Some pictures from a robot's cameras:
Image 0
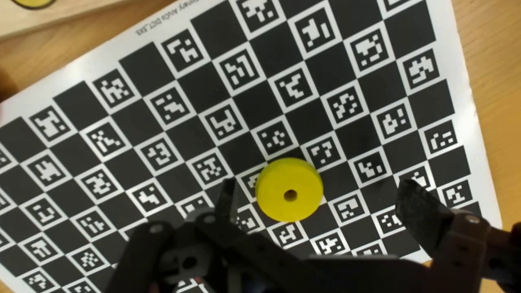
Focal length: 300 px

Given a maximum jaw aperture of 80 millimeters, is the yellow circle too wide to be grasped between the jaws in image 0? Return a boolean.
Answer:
False
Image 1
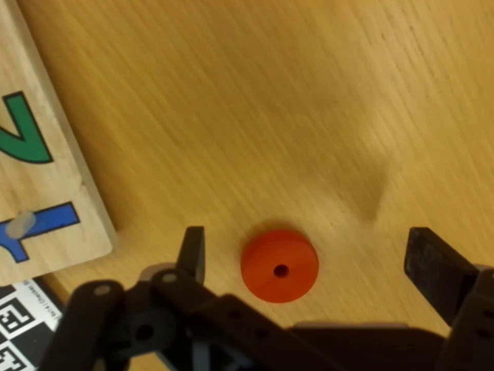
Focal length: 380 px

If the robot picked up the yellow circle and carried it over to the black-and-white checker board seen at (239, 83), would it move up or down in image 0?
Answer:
Up.
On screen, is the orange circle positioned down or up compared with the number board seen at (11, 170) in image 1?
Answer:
Down.
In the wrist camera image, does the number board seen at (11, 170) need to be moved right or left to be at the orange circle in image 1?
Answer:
Right.
